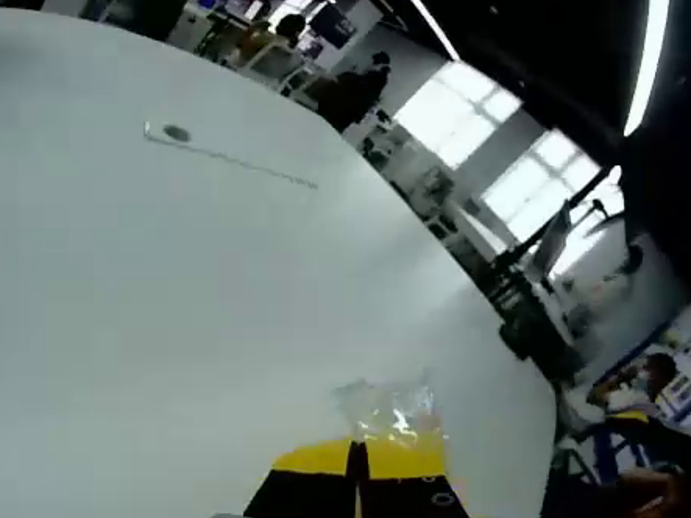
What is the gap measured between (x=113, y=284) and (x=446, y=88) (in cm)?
515.3

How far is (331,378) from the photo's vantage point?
25.1 centimetres

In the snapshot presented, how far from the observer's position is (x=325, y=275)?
1.192ft

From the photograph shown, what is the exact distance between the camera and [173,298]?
20.3 cm

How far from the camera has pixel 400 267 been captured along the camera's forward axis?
54.6 centimetres

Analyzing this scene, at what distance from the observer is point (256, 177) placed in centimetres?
42.7

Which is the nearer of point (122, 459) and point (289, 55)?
point (122, 459)

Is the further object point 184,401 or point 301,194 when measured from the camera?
point 301,194

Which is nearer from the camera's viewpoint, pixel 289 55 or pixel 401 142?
pixel 289 55

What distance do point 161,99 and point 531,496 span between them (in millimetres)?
750

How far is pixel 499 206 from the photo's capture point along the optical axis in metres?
3.833

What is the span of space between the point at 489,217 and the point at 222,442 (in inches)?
167.82

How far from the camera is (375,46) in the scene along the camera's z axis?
4.880m

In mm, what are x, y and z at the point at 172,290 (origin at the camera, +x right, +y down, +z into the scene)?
(-121, 21, 207)

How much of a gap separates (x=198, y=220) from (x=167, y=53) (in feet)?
2.101

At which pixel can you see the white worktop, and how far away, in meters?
(125, 315), 0.166 meters

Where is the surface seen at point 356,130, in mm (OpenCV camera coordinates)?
(120, -1539, 3742)

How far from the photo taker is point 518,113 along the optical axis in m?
3.752
